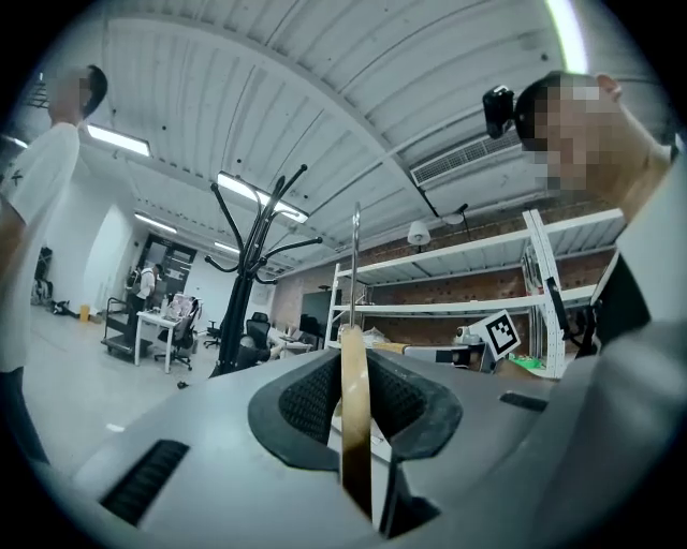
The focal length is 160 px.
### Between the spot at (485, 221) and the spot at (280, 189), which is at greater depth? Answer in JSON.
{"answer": "spot at (485, 221)"}

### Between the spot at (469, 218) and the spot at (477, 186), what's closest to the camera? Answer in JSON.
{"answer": "spot at (477, 186)"}

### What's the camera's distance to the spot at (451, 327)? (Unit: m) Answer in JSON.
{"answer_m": 1.4}

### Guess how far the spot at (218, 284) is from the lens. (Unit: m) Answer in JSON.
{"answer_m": 4.4}

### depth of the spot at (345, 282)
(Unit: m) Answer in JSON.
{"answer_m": 2.4}

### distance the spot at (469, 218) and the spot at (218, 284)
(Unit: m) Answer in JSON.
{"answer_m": 6.3}

